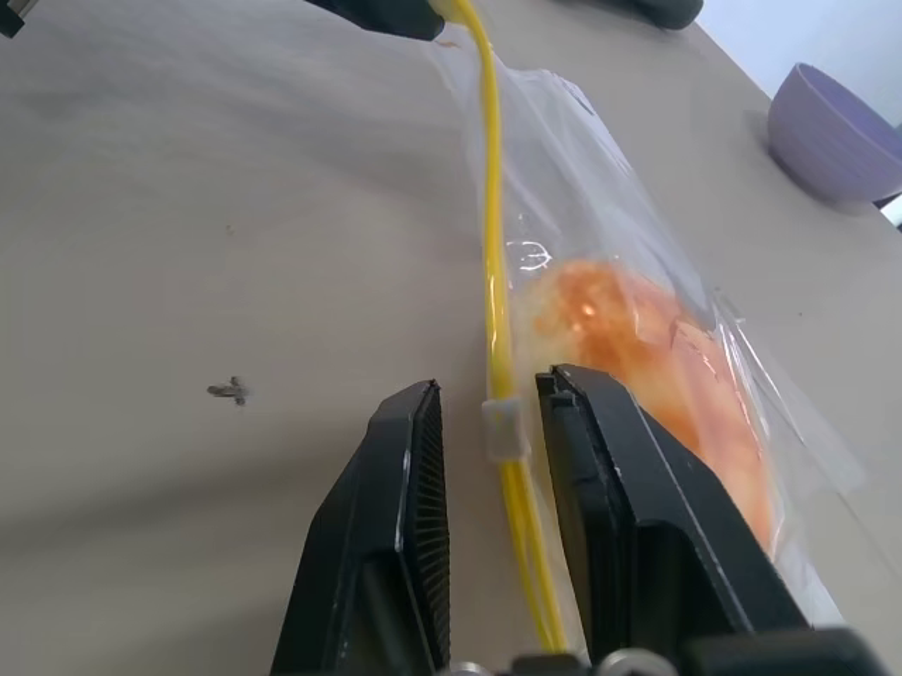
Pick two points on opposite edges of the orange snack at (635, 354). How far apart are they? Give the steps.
True size ≈ 6.7 cm
Endpoints: (539, 278), (762, 455)
Apparent size = √((762 - 539)² + (455 - 278)²) = 285 px
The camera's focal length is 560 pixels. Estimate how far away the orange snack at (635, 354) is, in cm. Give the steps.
Depth = focal length × true size / apparent size = 560 × 6.7 / 285 = 13.2 cm
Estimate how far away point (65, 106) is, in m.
0.148
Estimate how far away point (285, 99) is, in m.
0.191
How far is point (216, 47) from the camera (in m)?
0.190
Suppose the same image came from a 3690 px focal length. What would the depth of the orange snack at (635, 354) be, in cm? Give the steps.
Depth = focal length × true size / apparent size = 3690 × 6.7 / 285 = 86.7 cm
